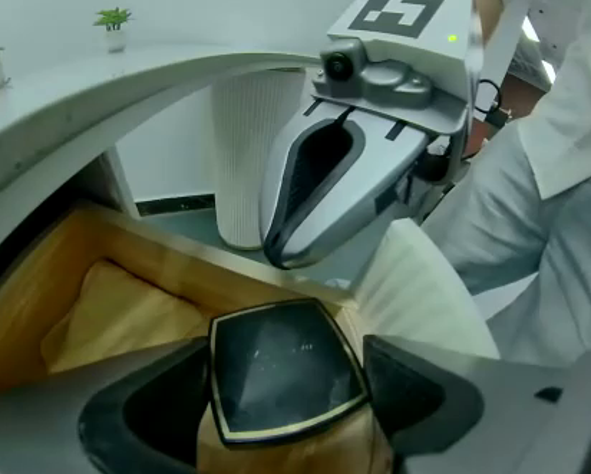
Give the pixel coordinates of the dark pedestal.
Not visible.

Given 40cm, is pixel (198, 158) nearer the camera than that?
No.

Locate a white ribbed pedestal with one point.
(250, 161)

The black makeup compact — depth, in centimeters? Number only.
9.2

